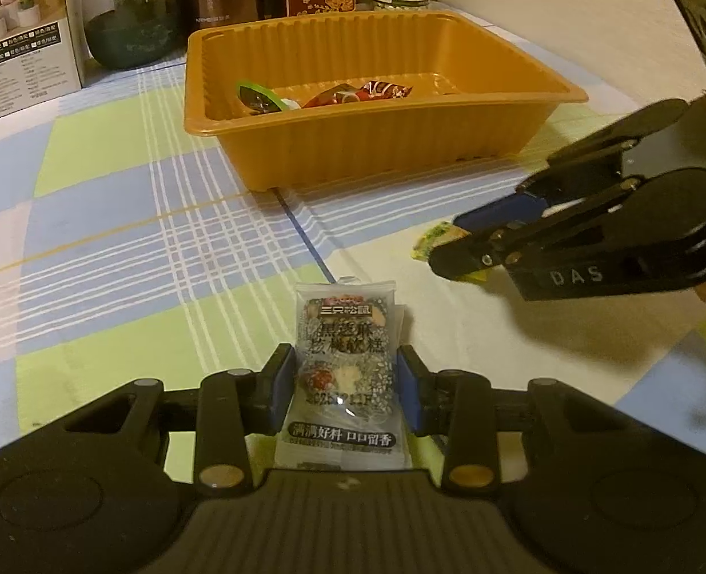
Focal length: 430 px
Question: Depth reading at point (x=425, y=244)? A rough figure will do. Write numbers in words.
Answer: Two hundred twenty-seven millimetres.

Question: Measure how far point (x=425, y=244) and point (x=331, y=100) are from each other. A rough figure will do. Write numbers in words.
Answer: One hundred thirty-seven millimetres.

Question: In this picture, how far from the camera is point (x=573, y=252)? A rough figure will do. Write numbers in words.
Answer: One hundred thirty millimetres.

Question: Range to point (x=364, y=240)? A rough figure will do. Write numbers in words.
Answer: Two hundred thirty-eight millimetres.

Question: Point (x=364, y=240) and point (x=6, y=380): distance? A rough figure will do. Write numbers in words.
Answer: Two hundred twelve millimetres.

